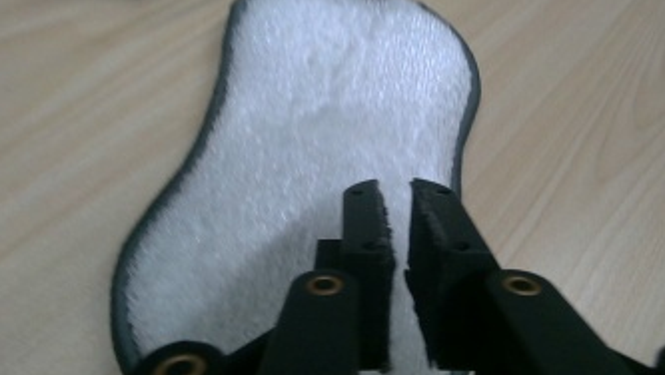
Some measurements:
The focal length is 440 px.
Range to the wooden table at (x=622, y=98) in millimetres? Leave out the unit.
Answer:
190
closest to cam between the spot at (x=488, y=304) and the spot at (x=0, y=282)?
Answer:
spot at (x=488, y=304)
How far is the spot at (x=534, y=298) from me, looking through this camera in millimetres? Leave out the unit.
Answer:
65
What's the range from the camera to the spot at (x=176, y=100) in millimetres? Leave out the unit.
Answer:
157
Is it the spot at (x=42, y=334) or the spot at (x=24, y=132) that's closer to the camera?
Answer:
spot at (x=42, y=334)
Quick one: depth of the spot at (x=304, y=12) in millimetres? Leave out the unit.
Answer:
175
